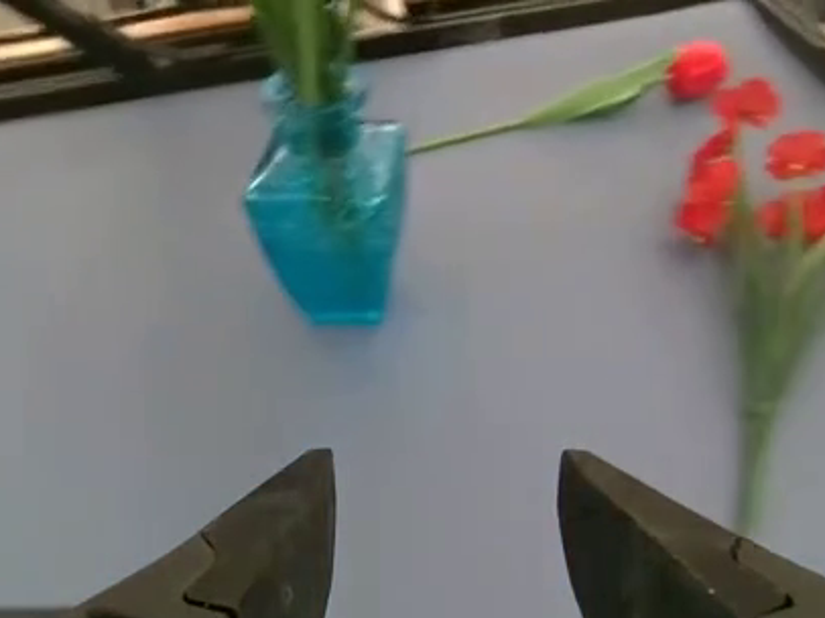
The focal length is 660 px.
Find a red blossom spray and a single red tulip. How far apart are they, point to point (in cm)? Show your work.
Red blossom spray: at (797, 214), depth ≈ 36.3 cm
Single red tulip: at (695, 66), depth ≈ 46.2 cm
Offset across the image ≈ 12.9 cm
Depth offset = 46.2 - 36.3 = 9.9 cm
Total distance = √(offset across the image² + depth offset²) = √(12.9² + 9.9²) = 16.3 cm
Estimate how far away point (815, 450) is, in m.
0.291
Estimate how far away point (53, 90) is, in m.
0.522
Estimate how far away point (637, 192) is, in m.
0.414
